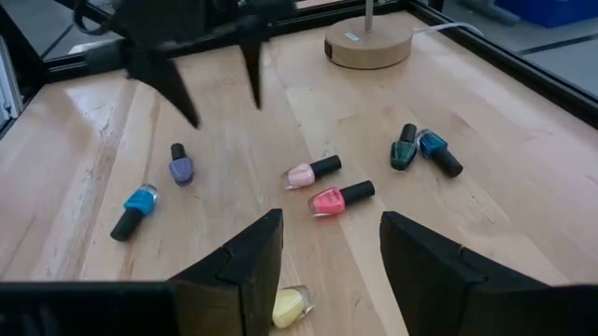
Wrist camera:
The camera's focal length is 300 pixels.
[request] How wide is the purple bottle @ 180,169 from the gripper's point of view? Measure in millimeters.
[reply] 25 millimeters.
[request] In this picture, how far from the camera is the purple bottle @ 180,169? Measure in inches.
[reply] 13 inches.
